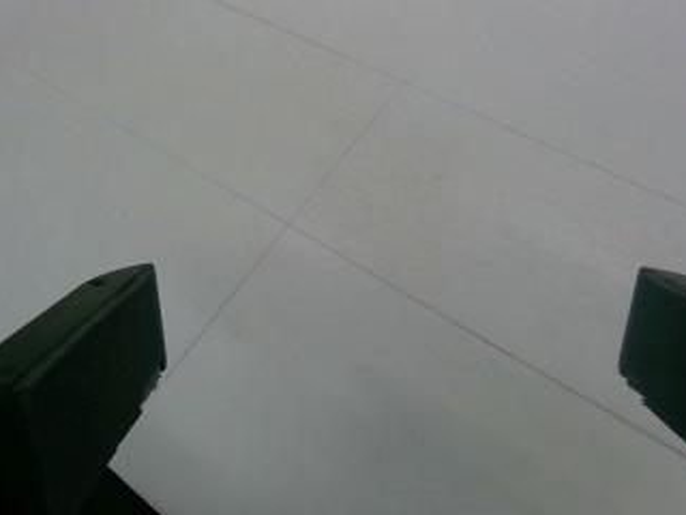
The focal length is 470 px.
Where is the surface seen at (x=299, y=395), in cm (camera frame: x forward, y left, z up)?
(16.8, 1.6, -5.0)

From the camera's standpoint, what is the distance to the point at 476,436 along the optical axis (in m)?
0.158

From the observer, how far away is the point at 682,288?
7.9cm

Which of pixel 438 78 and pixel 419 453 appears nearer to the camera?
pixel 419 453

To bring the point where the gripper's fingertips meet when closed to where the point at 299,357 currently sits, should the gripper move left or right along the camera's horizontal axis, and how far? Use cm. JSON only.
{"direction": "left", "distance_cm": 2.6}

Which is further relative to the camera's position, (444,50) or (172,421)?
(444,50)

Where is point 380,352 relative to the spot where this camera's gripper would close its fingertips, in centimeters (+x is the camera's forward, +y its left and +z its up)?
(6.0, -0.4, -2.9)

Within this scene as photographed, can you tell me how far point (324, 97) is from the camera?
0.736 ft

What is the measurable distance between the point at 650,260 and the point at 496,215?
61mm

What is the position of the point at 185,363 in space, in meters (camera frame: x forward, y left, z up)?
(0.175, 0.059, -0.040)

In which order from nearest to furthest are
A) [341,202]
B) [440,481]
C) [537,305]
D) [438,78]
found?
[440,481] < [537,305] < [341,202] < [438,78]

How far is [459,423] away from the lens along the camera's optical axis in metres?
0.160

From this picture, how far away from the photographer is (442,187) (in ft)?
0.654

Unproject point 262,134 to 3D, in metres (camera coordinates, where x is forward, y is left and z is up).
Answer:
(0.218, 0.037, 0.058)

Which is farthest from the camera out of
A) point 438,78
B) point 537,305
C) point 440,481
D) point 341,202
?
point 438,78

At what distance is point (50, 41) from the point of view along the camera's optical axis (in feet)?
0.829

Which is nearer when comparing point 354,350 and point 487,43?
point 354,350

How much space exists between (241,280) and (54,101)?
0.471ft

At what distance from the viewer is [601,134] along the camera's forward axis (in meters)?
0.205

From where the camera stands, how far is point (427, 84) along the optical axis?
224 millimetres

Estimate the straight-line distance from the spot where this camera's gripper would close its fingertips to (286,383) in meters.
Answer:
0.076

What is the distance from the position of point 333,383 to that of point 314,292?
0.117 feet

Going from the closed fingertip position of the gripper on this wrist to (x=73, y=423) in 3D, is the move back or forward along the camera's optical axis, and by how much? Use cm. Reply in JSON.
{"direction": "back", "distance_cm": 4.9}

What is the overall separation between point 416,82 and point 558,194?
0.085 m

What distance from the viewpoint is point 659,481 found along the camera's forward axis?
0.149 metres

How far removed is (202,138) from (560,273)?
0.167 metres

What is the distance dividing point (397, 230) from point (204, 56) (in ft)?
0.463
